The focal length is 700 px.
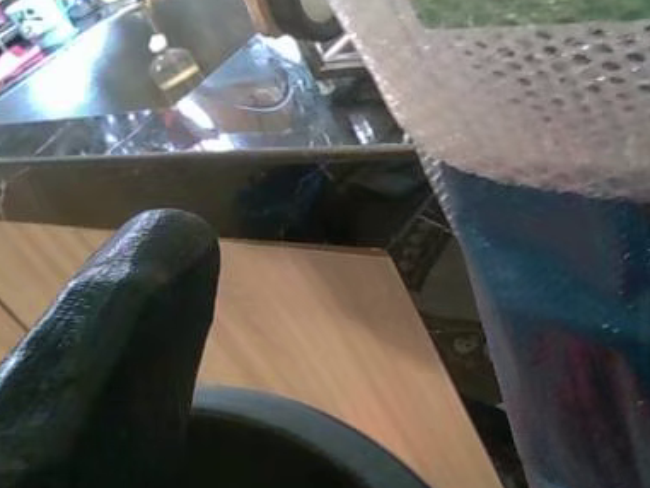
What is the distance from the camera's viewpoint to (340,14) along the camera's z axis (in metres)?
0.225

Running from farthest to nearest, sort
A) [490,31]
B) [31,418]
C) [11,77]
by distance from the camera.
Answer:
[11,77] → [490,31] → [31,418]

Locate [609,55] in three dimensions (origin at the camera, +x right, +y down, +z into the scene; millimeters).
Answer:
(69, -45, 157)

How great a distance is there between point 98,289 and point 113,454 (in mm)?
17

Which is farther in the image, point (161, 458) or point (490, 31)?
point (490, 31)

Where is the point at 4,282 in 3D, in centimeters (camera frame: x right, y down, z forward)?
(-48.0, 5.5, 109.4)

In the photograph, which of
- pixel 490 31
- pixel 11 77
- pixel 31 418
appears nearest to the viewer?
pixel 31 418

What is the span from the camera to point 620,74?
16.0 centimetres

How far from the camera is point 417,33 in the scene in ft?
0.637

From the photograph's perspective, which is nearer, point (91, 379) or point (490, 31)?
point (91, 379)

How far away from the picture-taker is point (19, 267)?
1.011 metres

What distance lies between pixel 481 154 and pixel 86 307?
6.73 inches

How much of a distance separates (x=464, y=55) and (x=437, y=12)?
0.015m

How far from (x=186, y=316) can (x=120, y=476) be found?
0.021 m

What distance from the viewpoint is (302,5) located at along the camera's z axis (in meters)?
0.400

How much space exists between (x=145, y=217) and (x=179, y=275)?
1.5cm

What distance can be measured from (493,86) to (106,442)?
154mm

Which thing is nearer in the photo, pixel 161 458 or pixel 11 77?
pixel 161 458

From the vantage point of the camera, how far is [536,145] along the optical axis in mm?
201

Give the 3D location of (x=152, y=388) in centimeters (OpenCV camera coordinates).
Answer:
(-1.8, 1.5, 7.7)

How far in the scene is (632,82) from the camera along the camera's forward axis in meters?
0.161

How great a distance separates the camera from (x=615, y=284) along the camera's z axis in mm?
236

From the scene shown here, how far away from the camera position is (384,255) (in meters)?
0.504
